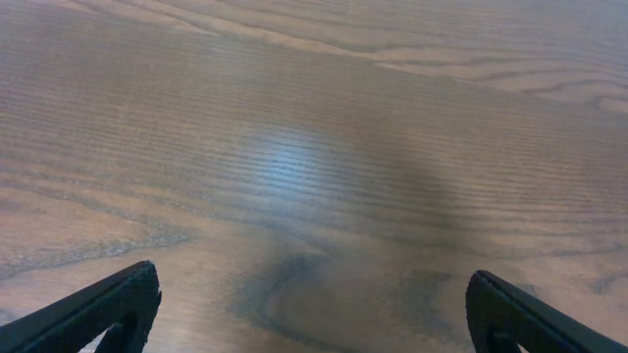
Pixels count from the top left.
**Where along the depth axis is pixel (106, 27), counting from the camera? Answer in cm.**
Along the camera's viewing axis, pixel (106, 27) is 26 cm out.

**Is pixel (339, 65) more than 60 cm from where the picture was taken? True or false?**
false

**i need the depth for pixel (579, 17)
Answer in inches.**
Measured from the camera, pixel (579, 17) is 15 in away.

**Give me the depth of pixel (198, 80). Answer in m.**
In camera coordinates, pixel (198, 80) has a depth of 0.25 m.

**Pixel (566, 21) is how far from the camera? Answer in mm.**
Seen from the camera, pixel (566, 21) lies at a depth of 376 mm.

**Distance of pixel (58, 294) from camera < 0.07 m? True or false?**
false

